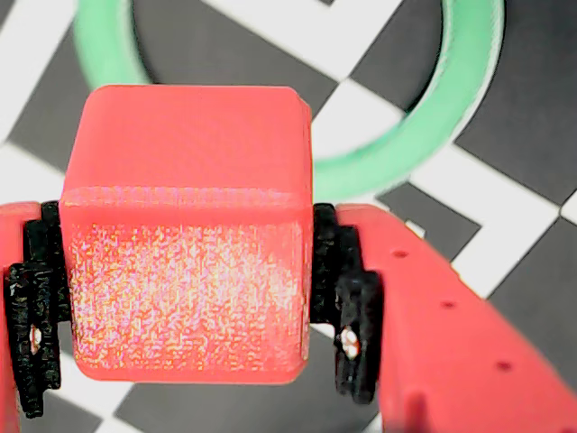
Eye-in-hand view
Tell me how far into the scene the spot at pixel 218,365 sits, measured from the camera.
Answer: About 11.2 centimeters.
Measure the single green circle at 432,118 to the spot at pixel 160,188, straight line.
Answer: It's about 18.2 centimeters.
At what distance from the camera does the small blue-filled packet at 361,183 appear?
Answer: I don't see the small blue-filled packet anywhere in the frame.
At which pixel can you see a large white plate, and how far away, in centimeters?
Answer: This image doesn't seem to have a large white plate in it.
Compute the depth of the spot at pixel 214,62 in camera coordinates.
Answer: Maybe 26.1 centimeters.
